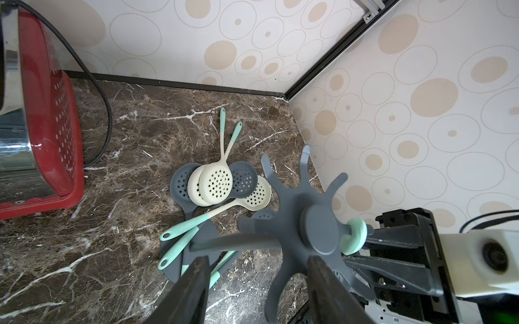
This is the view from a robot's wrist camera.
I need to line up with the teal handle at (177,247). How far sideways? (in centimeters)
The side-to-side move that centers the gripper on the teal handle at (177,247) is 17.0 centimeters left.

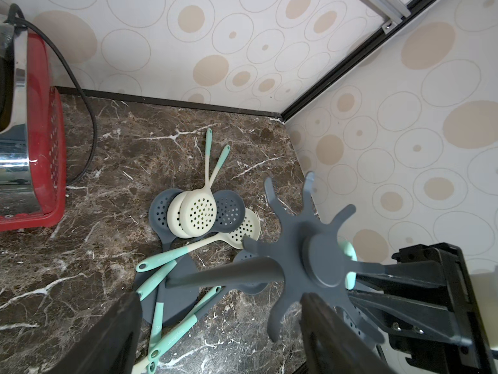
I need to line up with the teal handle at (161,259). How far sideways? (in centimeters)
The side-to-side move that centers the gripper on the teal handle at (161,259) is 11.4 centimeters left.

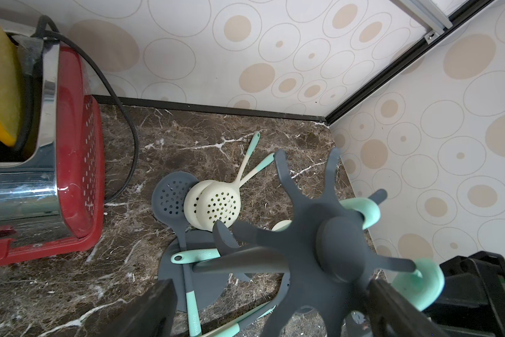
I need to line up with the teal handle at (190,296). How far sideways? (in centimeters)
The side-to-side move that centers the gripper on the teal handle at (190,296) is 14.8 centimeters left.

